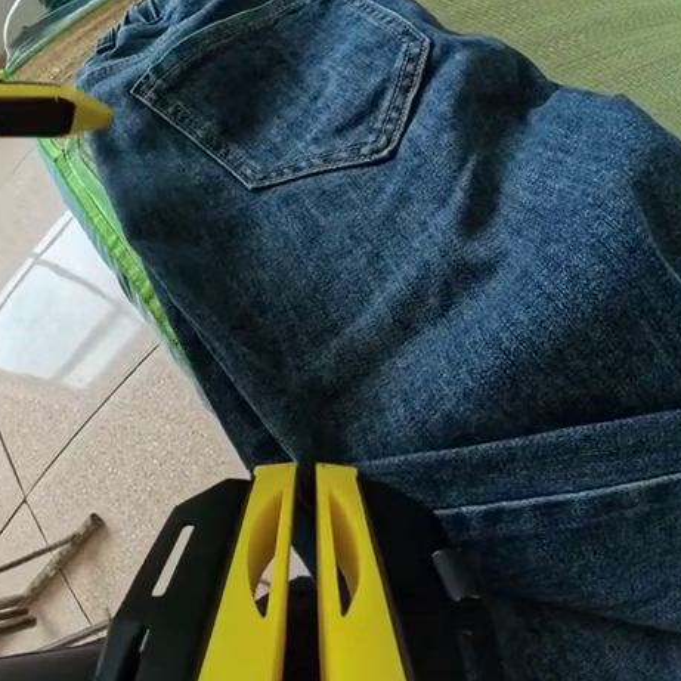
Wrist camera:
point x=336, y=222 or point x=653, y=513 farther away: point x=336, y=222
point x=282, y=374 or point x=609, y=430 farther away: point x=282, y=374
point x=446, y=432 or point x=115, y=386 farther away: point x=115, y=386
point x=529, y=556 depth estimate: 16.3 cm
